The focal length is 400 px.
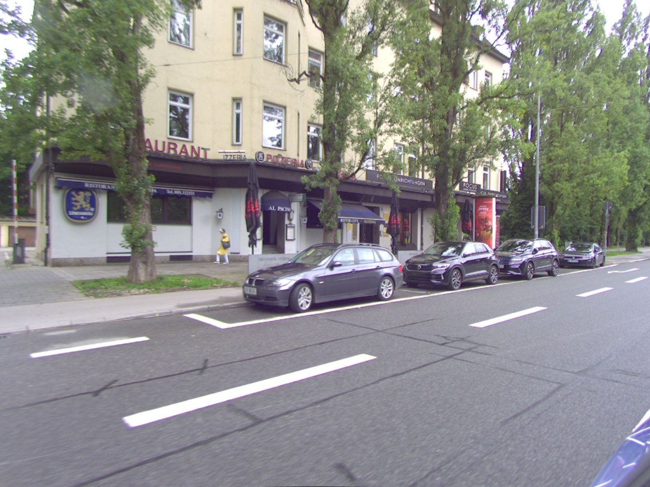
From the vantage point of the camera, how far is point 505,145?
20362mm

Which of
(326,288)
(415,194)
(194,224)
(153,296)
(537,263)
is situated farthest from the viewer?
(415,194)

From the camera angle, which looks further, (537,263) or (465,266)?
(537,263)

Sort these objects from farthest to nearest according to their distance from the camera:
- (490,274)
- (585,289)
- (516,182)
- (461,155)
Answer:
(516,182), (461,155), (490,274), (585,289)

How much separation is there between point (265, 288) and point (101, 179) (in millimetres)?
11694

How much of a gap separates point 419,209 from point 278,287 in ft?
78.9

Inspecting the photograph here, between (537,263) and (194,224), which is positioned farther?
(194,224)

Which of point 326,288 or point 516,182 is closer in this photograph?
point 326,288

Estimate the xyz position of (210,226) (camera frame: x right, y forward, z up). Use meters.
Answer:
(-5.68, 19.83, 0.82)

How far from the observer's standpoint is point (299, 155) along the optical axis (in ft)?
73.4

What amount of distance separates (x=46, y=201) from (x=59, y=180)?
1.20 metres

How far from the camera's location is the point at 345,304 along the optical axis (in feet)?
31.4

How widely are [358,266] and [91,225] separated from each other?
12.6 m

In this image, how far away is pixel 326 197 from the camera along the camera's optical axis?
54.0ft

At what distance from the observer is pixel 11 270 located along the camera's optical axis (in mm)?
14266

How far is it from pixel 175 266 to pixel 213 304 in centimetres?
849

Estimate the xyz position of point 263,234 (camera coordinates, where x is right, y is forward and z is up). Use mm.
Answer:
(-3538, 23097, 514)

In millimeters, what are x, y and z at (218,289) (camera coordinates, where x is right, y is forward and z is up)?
(-2950, 11101, -1239)

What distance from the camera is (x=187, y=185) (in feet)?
61.9

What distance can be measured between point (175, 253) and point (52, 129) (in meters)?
8.78

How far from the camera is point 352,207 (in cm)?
2457

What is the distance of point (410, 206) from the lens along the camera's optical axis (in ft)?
98.4

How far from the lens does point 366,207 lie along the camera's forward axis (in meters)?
25.6
